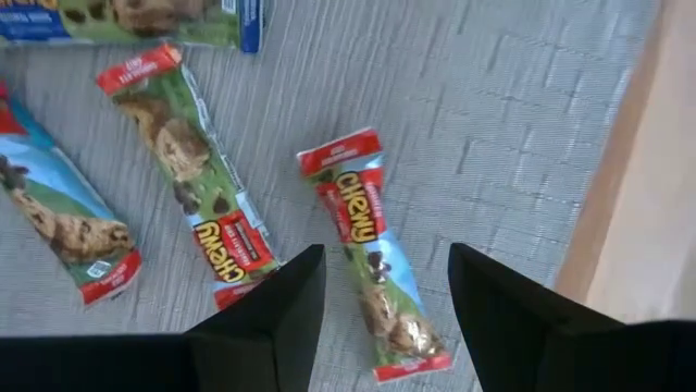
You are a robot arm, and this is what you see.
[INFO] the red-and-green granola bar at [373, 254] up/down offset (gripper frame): down by 3 cm
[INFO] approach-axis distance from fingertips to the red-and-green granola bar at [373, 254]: 5 cm
